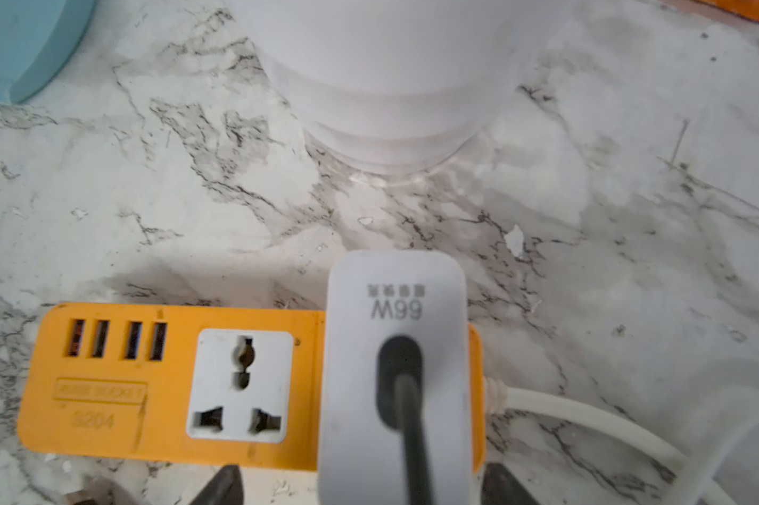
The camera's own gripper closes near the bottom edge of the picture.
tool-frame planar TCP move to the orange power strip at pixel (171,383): 6.2cm left; 0.6cm up.
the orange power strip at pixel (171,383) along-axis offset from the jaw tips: 3.1cm.
